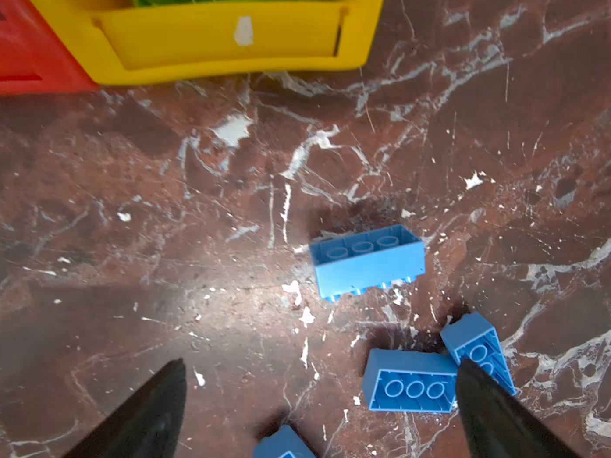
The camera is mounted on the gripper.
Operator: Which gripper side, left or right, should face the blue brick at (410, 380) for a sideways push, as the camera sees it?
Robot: Right.
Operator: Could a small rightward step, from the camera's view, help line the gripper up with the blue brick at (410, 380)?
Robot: Yes.
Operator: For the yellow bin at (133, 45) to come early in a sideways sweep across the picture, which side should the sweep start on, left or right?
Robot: Left.
